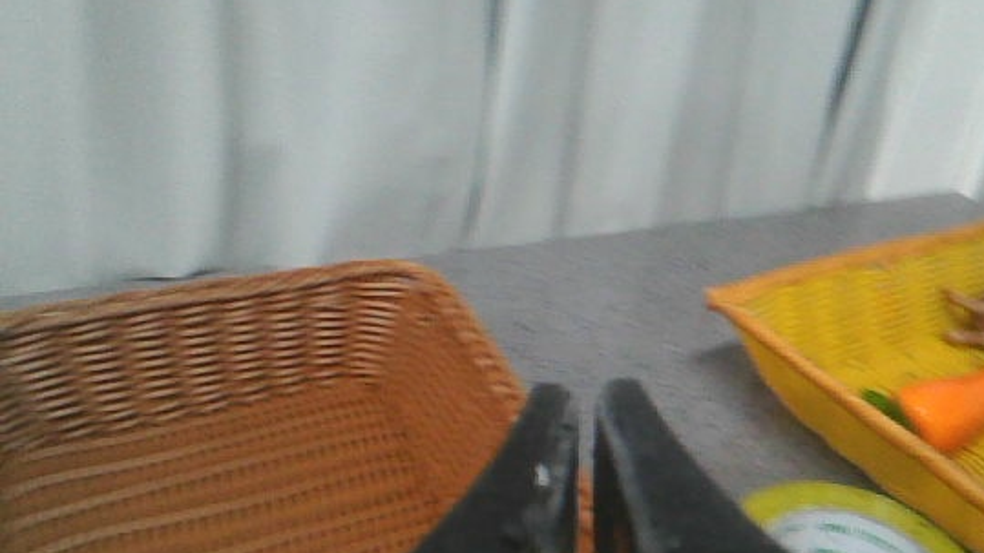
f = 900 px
Prompt: I'm teleoperating. How do I nudge the gripper in its own frame to get to the tape?
Response: 12.0 centimetres right, 19.0 centimetres down, 22.5 centimetres forward

Prompt: Tell me whether the brown basket @ (229, 448) sits left of the fingers.
Response: yes

Prompt: how much further forward from the gripper tips to the brown basket @ (229, 448)
Response: 26.8 centimetres

